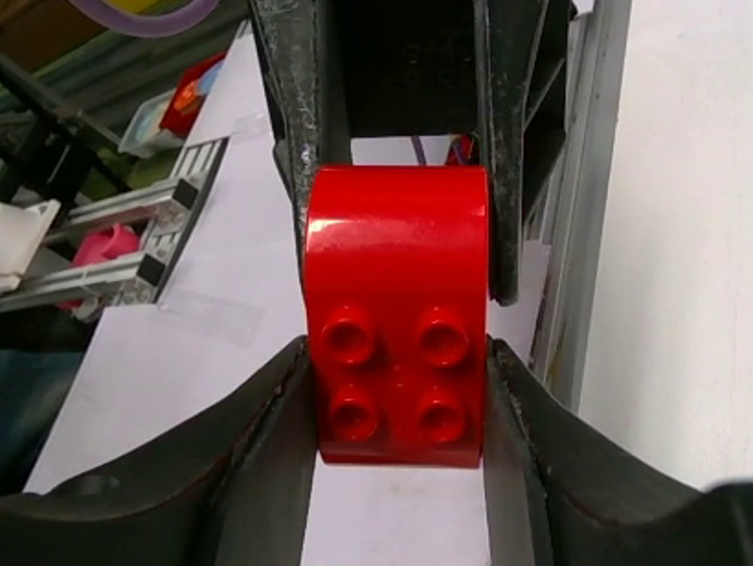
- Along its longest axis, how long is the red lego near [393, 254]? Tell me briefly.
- Roughly 2.2 inches at its longest.
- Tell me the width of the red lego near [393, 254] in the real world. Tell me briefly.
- Close to 1.2 inches.
